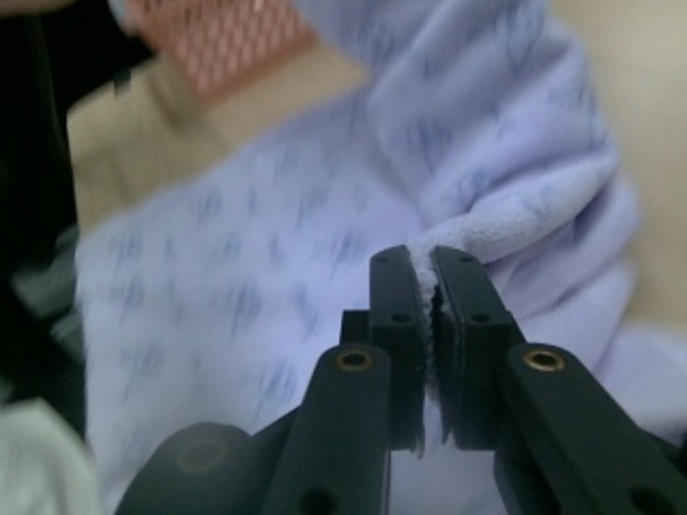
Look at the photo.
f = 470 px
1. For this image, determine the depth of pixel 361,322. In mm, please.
88 mm
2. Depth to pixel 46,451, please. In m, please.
0.316 m
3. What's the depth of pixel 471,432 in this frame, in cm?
7.9 cm
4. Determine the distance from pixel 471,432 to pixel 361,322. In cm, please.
2.7 cm
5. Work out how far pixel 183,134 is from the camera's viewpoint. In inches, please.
16.2 in
